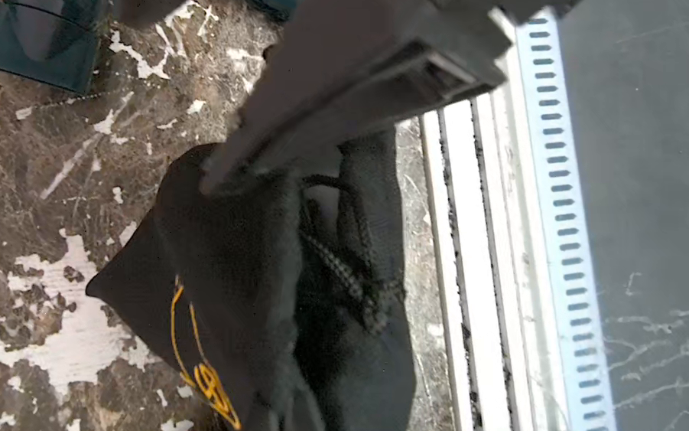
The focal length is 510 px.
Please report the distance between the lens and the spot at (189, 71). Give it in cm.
36.4 cm
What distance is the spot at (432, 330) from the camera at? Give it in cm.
42.3 cm
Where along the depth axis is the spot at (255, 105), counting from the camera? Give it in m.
0.107 m
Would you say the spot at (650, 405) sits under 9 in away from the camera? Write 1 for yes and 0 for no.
0
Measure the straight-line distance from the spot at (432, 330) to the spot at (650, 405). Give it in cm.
19.0 cm
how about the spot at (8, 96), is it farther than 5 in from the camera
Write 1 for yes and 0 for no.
1
